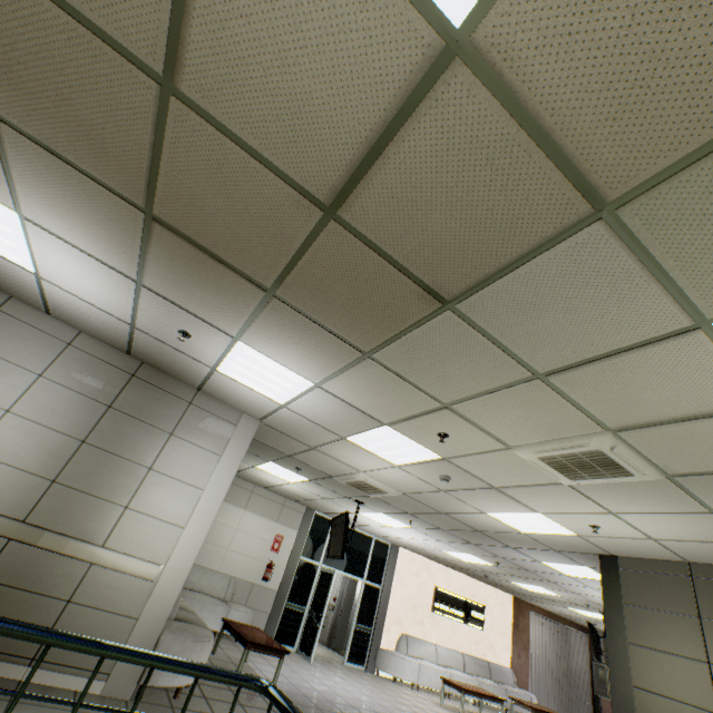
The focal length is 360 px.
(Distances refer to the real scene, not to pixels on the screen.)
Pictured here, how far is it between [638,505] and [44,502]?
6762mm

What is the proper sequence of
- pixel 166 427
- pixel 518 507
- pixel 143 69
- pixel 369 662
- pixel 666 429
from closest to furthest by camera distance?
pixel 143 69, pixel 666 429, pixel 166 427, pixel 518 507, pixel 369 662

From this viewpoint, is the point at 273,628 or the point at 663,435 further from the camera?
the point at 273,628

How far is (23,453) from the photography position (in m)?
3.98

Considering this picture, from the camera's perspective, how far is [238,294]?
120 inches

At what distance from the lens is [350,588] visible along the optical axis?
12805 millimetres

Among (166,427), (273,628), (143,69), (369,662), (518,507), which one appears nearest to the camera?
(143,69)

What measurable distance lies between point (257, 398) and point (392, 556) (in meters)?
9.25

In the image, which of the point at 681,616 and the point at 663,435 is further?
the point at 681,616

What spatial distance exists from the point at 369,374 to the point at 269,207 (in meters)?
1.82

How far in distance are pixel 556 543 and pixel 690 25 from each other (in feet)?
23.8

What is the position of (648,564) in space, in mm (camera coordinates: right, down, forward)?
(4582, 3256, 5586)

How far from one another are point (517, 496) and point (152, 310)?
17.1 feet

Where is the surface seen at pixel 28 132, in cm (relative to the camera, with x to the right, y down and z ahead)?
(-209, -143, 227)

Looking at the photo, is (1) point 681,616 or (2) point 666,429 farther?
(1) point 681,616

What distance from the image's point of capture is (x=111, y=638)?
3865 mm

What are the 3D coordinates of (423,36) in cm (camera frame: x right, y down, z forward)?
(26, -123, 137)

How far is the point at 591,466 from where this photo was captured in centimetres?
362

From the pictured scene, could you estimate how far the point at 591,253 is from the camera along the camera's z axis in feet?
6.17

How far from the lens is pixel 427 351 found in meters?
2.95

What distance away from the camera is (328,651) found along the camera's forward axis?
11.0 m

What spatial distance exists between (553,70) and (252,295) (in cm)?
239

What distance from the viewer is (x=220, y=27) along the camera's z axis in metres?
1.53
